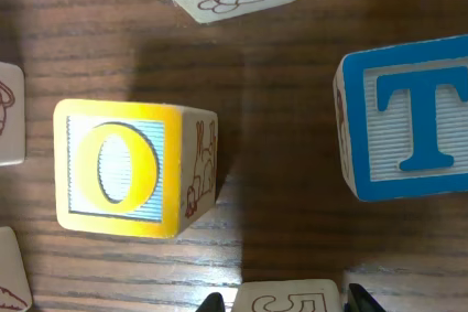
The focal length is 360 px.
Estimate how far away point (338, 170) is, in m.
0.104
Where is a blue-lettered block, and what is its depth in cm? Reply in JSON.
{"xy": [417, 90], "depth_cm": 7.0}
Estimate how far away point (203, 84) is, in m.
0.104
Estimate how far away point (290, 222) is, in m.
0.108
